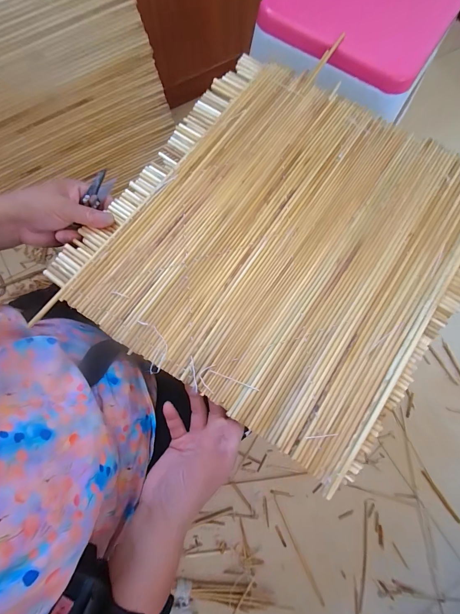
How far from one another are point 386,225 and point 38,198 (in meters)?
0.401

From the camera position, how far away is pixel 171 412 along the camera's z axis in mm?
312

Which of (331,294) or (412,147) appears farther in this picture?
(412,147)

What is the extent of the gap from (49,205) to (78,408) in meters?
0.218

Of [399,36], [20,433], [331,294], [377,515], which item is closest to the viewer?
[20,433]

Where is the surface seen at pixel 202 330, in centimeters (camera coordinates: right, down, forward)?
(-3.1, 2.6, 31.8)

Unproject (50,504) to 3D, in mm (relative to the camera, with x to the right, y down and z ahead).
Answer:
(-130, 142, 205)

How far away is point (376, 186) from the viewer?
0.378 meters

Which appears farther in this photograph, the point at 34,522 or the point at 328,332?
the point at 328,332

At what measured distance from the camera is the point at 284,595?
1.997 ft

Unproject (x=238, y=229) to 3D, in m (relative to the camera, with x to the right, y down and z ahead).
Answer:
(0.009, -0.094, 0.355)

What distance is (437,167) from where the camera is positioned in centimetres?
38.7

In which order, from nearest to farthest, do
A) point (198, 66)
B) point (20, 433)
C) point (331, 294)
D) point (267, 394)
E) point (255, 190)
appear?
1. point (20, 433)
2. point (267, 394)
3. point (331, 294)
4. point (255, 190)
5. point (198, 66)

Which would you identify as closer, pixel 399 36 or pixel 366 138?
pixel 366 138

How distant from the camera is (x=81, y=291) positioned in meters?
0.315

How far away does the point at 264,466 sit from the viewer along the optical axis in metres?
0.684

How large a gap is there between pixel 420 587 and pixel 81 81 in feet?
4.203

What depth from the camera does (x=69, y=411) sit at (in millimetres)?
256

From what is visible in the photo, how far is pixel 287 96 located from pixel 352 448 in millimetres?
453

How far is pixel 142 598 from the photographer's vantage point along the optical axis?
0.241 m

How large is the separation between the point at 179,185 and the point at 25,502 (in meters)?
0.340

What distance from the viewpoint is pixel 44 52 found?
0.539m

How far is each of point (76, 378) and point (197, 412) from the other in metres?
0.131
